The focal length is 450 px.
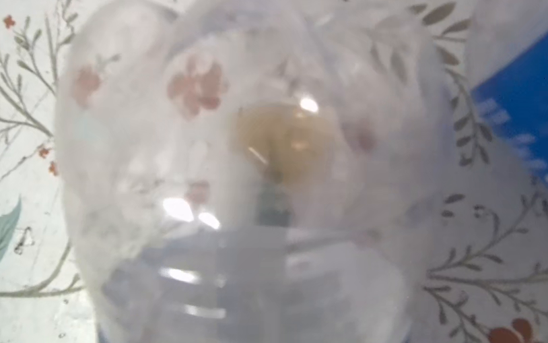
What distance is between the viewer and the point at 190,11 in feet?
0.42

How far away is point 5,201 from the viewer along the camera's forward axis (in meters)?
0.14

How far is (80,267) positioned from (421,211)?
0.10 meters

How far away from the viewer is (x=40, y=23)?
136 mm

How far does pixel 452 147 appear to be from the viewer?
0.12 metres

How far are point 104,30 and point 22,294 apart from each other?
0.08 m

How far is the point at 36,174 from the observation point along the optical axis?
0.14 meters

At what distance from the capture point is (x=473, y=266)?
0.393ft

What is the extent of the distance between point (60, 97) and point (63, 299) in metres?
0.06

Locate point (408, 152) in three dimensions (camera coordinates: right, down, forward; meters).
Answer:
(0.035, -0.005, 0.120)

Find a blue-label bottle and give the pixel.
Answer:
(253,171)

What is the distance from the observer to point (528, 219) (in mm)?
117

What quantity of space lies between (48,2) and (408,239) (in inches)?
4.92

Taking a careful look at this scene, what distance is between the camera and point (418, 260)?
0.12 metres

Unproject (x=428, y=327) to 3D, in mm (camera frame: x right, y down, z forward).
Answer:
(40, 38, 123)
